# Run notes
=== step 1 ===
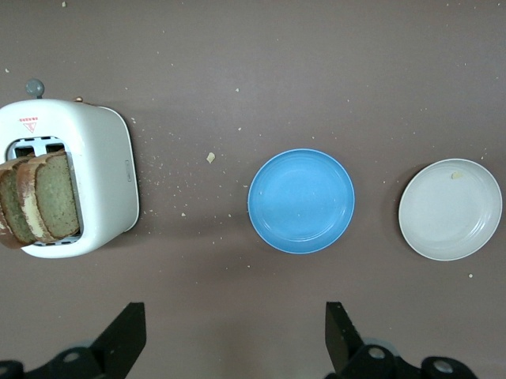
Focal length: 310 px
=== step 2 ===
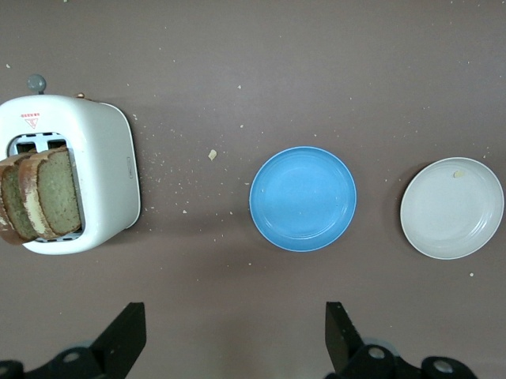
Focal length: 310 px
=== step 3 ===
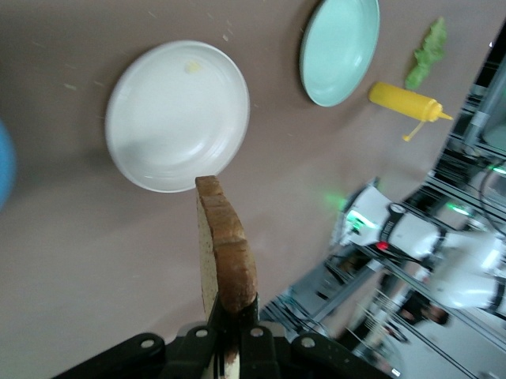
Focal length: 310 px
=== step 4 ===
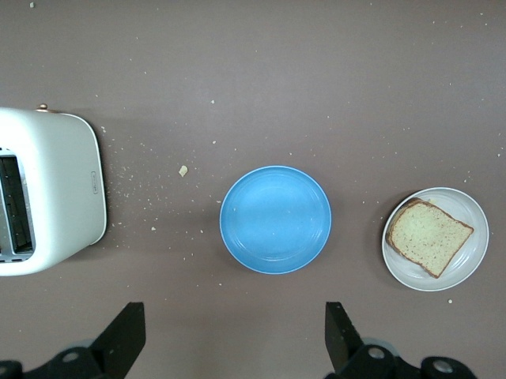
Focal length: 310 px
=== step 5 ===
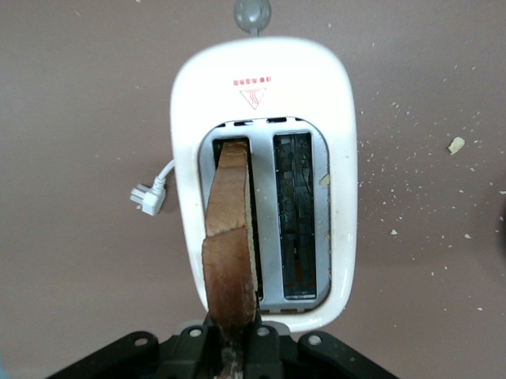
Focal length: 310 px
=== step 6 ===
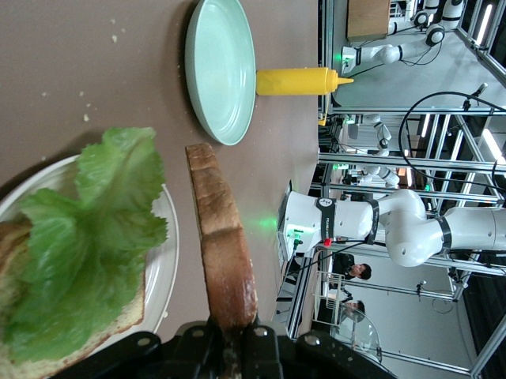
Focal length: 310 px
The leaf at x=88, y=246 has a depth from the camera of 223mm.
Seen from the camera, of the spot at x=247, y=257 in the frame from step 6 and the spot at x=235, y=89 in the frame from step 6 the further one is the spot at x=235, y=89 in the frame from step 6.
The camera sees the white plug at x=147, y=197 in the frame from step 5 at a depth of 367mm.
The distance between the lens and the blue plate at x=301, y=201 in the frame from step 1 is 583mm.
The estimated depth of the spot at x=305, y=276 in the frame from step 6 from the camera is 1741mm.
